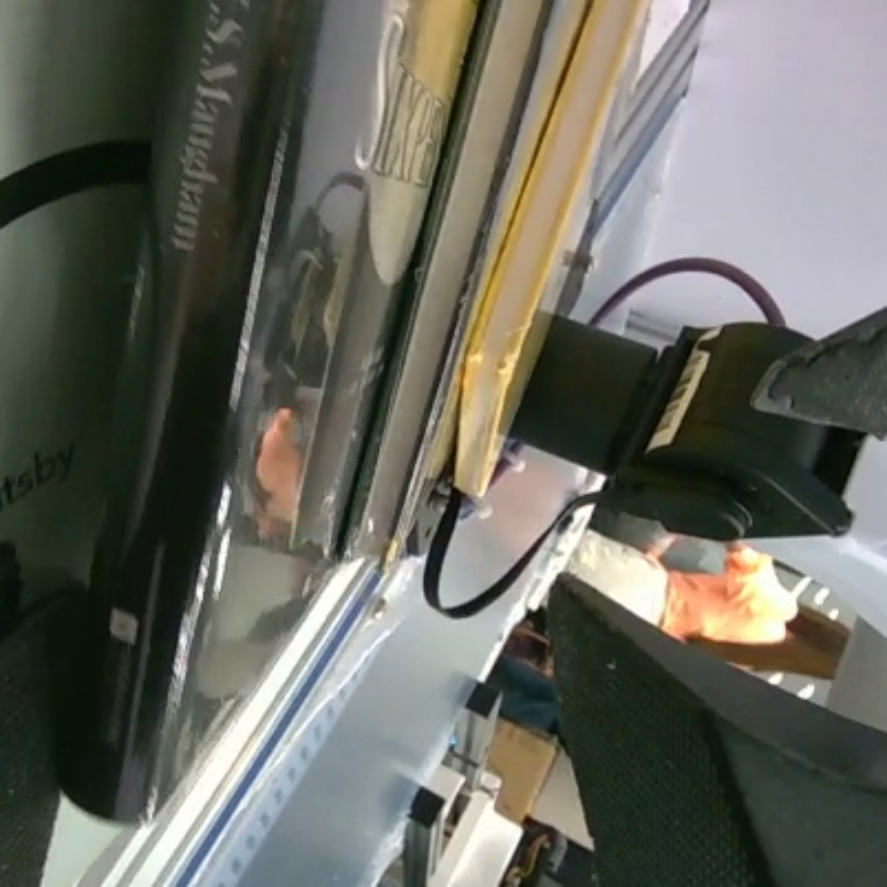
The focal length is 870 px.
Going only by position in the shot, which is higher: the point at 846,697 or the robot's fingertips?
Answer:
the robot's fingertips
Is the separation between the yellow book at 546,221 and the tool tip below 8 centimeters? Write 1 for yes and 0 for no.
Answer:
0
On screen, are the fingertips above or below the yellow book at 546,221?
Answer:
below
